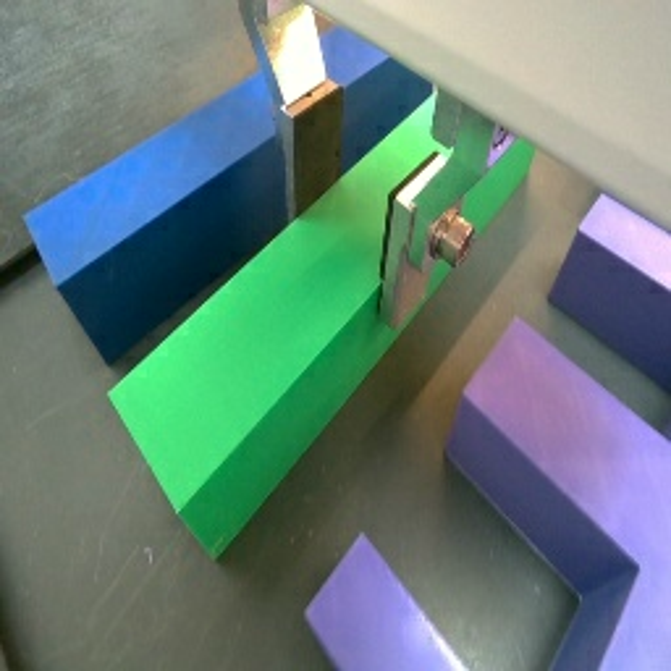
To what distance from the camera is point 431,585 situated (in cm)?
12.5

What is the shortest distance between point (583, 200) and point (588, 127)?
6.83 inches

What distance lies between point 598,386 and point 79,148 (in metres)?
0.23

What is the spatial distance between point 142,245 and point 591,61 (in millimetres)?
142

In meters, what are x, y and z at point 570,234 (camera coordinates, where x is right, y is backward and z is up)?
(0.113, -0.190, 0.036)

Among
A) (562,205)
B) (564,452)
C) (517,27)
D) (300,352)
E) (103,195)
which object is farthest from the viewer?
(562,205)

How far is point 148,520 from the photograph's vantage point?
0.450 feet

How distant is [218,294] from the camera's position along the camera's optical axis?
0.14 meters

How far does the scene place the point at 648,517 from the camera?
4.03 inches

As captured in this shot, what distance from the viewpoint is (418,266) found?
12.9cm

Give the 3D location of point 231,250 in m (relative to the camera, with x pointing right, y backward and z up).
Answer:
(-0.043, -0.183, 0.030)

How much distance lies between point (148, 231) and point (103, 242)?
1.5 cm

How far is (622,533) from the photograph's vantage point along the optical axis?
10.1cm

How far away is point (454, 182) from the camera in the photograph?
11.7 cm

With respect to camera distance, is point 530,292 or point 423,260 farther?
point 530,292

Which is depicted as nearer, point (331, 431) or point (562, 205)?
point (331, 431)

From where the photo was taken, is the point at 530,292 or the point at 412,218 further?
the point at 530,292

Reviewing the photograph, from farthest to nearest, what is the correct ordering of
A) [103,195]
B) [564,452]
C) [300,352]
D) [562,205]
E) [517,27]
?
[562,205], [103,195], [300,352], [564,452], [517,27]

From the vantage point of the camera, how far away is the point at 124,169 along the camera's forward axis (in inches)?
6.44

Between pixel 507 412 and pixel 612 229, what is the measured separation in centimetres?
7.7

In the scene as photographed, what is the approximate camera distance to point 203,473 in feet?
0.35

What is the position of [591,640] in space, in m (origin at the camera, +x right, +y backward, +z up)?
(0.065, -0.100, -0.056)

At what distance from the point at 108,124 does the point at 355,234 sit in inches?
5.34
